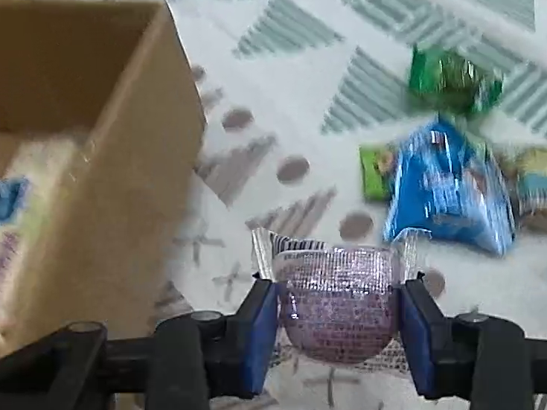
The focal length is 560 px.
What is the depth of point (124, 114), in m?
0.18
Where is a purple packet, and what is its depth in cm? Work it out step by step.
Location: (337, 303)
Edges: (334, 365), (336, 246)
Size in pixels = √((336 - 334)² + (365 - 246)²) = 119 px
Actual size ≈ 3.3 cm
Distance = focal length · actual size / size in pixels = 560 · 3.3 / 119 = 15.5 cm
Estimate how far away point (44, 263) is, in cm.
13.9
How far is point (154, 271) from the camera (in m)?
0.21
